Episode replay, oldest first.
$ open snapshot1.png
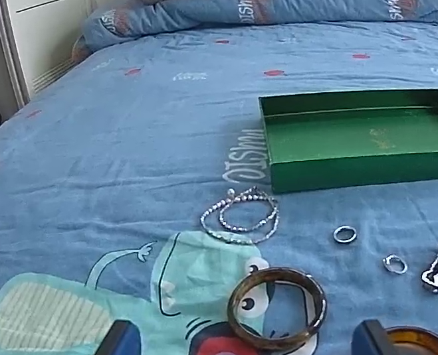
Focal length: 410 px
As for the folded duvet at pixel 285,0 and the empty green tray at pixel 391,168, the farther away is the folded duvet.
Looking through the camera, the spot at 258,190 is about 16.8 inches away.
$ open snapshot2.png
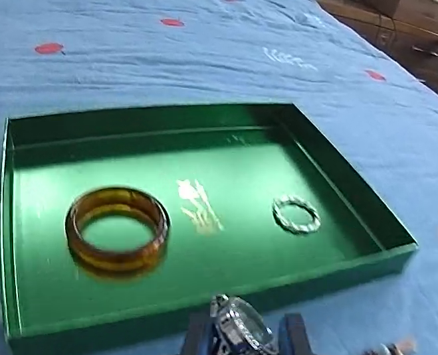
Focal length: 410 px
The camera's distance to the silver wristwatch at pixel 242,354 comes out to 4.0 inches.
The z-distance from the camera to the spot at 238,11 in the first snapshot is 54.2 inches.
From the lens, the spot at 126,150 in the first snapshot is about 22.5 inches away.
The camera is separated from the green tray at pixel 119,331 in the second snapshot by 8.3 inches.
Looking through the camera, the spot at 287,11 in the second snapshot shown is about 38.0 inches away.
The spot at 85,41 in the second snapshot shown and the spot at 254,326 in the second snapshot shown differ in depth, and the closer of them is the spot at 254,326 in the second snapshot shown.
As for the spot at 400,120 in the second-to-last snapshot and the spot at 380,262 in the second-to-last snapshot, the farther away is the spot at 400,120 in the second-to-last snapshot.
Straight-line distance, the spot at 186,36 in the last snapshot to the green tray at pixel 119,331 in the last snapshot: 21.4 inches.
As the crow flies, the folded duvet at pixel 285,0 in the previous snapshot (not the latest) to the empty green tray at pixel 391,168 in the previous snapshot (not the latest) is 44.7 inches.
